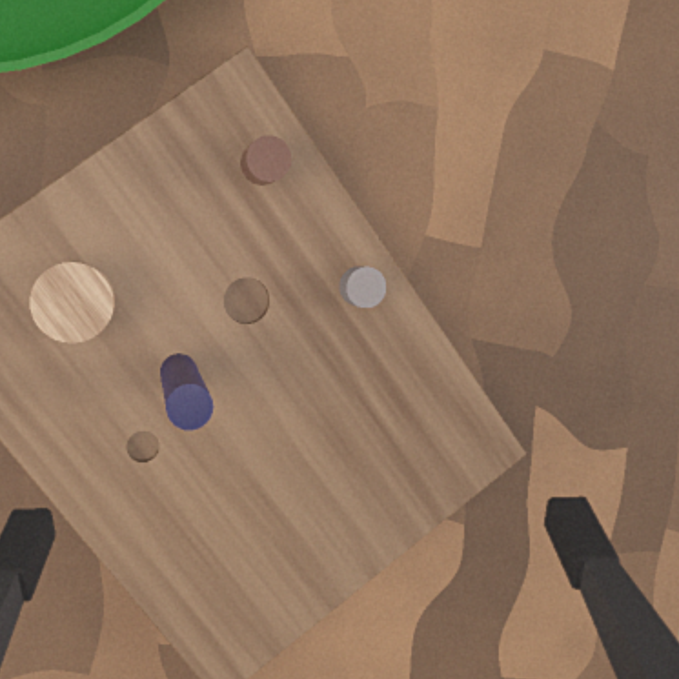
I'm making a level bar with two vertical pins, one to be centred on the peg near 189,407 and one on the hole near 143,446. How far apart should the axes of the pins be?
~2.4 cm
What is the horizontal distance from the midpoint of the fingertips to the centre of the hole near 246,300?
~3.5 cm
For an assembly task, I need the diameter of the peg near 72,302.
~2.1 cm
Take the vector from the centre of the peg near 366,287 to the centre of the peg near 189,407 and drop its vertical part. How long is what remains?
~5.9 cm
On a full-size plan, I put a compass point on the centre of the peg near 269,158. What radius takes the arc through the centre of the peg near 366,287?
~4.6 cm
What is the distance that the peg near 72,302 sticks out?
~1.2 cm
